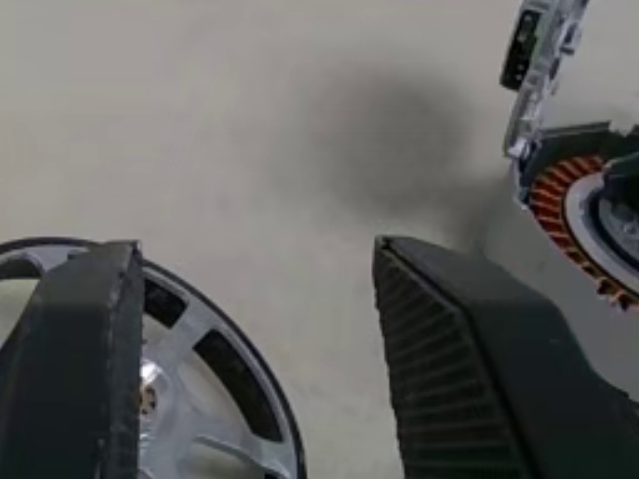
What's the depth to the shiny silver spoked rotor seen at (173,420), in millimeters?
183
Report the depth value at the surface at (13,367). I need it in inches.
2.9
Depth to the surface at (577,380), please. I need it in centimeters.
7.6
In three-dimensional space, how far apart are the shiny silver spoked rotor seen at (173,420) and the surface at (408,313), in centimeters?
9.8
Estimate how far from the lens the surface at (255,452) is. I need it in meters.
0.187
